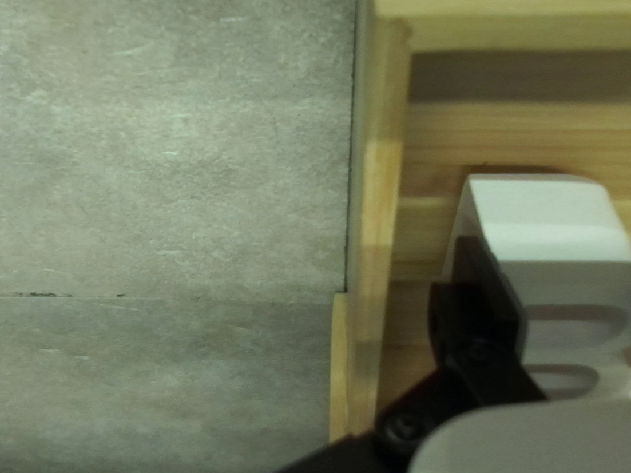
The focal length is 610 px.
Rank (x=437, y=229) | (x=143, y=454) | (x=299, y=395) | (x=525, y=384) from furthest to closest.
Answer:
(x=143, y=454)
(x=299, y=395)
(x=437, y=229)
(x=525, y=384)

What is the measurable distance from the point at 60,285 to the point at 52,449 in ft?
0.668

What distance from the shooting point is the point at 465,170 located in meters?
0.185

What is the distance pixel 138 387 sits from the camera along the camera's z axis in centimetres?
32.9

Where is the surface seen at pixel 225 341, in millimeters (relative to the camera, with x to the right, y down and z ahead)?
(-42, 50, 287)

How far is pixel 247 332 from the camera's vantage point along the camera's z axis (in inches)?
11.07

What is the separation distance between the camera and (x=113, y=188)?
0.210 m

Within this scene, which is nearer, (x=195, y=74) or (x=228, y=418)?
(x=195, y=74)

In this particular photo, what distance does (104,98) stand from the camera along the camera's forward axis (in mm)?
181

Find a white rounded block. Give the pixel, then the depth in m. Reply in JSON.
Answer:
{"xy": [560, 234], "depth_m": 0.162}

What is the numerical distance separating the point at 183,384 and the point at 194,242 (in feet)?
0.403

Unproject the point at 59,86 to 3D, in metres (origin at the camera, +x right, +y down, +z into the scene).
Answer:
(-0.073, -0.043, 0.178)

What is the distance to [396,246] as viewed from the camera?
0.695 feet

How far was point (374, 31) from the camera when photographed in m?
0.088

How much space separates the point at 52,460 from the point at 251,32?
1.222 feet

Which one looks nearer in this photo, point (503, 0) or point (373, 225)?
point (503, 0)

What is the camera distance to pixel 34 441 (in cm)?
39.4
